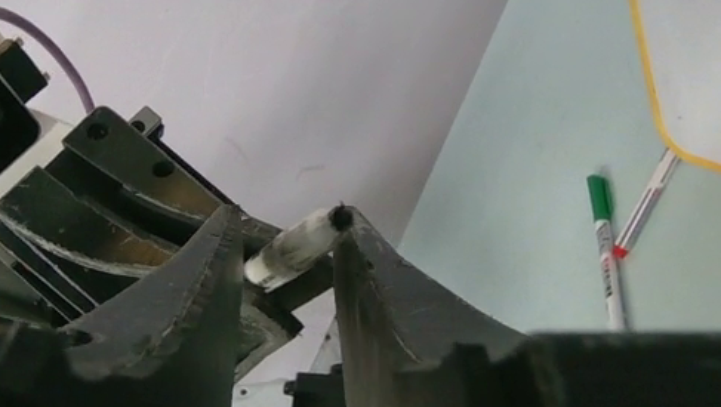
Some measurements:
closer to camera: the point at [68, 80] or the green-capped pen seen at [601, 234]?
green-capped pen seen at [601, 234]
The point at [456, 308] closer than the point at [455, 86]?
yes
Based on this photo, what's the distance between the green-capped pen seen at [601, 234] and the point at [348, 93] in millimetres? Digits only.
384
